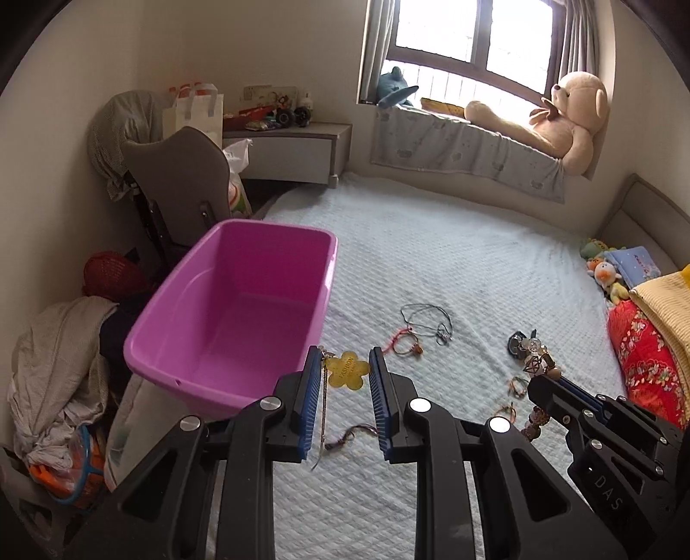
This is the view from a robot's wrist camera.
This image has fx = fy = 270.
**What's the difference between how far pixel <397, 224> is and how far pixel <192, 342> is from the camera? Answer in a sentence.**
Pixel <397, 224> is farther by 502 mm.

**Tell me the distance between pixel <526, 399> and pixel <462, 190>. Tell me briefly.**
Around 1123 mm, point to point.

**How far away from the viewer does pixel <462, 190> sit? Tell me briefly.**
About 1233 mm.

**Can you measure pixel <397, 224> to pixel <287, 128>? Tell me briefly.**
Roughly 582 mm.

